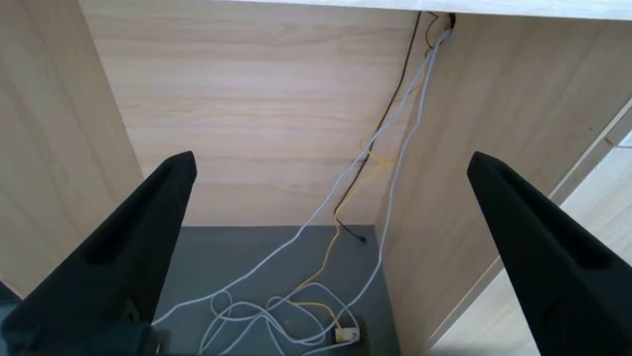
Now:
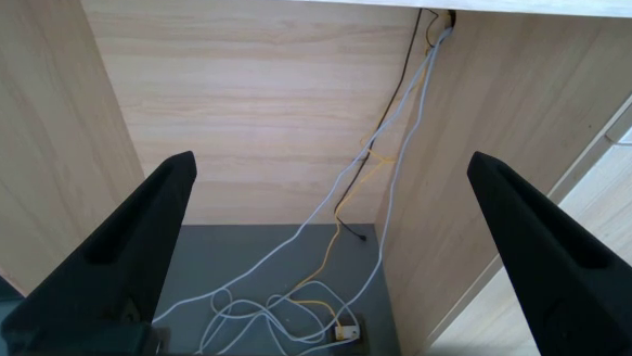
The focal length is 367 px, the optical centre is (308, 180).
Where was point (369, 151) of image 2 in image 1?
[368, 152]
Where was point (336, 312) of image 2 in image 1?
[336, 314]
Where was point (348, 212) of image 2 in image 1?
[348, 213]
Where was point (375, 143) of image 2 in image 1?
[375, 145]
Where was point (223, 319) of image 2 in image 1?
[223, 321]
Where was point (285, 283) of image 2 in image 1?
[285, 285]
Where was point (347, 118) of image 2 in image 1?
[347, 120]
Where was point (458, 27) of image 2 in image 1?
[457, 29]
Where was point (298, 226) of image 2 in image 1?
[298, 227]
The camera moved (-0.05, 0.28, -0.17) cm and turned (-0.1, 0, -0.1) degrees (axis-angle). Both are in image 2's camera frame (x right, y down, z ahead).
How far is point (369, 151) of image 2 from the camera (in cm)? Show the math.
Match in image 1: (368, 152)
Lens distortion: small
Corrected for the turn = (368, 152) rotated by (0.1, 0, 0.1) degrees = (368, 151)
Shift in x = 368 - 369 = -1 px, too small to triangulate
Depth by eye ~ 100.3 cm
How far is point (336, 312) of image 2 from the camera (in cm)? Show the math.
Match in image 1: (336, 314)
Lens distortion: small
Corrected for the turn = (336, 314) rotated by (0.1, 0, 0.1) degrees = (336, 313)
Shift in y = 313 - 312 = 1 px, too small to triangulate
Depth by eye ~ 105.6 cm
